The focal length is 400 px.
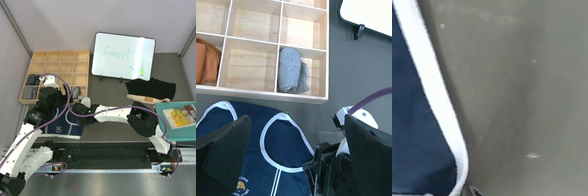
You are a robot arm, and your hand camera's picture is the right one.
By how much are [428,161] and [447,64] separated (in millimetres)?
36

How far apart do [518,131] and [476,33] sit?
3.6 cm

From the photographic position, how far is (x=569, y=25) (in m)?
0.13

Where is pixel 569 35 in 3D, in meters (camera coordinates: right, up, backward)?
(0.023, 0.019, -0.128)

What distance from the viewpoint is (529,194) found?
0.473 ft

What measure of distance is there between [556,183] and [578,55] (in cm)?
4.5

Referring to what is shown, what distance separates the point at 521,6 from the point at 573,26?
0.02 m

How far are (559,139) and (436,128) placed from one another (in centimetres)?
4.2

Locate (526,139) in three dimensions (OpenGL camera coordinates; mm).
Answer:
(12, -14, -139)

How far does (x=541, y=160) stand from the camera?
140 mm

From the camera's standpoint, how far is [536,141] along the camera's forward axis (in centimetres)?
13.9

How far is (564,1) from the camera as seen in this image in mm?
126

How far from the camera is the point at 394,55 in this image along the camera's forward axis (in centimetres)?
13.4

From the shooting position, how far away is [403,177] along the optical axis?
14.7cm

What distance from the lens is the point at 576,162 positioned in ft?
0.45

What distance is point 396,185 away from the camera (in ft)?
0.49

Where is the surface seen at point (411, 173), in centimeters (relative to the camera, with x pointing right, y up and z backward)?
(-3.0, -2.9, -14.6)
